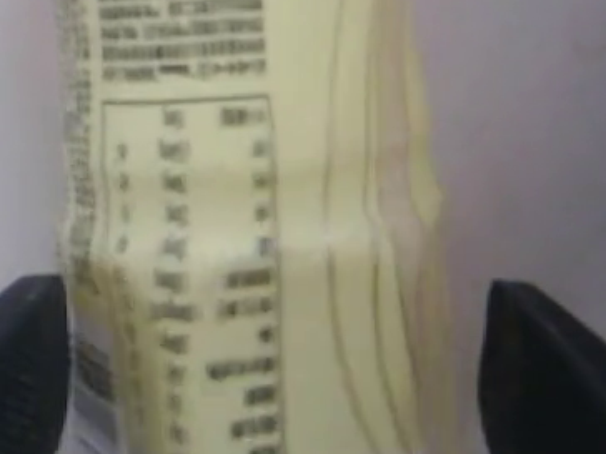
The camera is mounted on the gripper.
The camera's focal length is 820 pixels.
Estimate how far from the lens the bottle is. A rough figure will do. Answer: approximately 101 millimeters
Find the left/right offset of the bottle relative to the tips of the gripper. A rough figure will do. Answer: 3 millimeters left
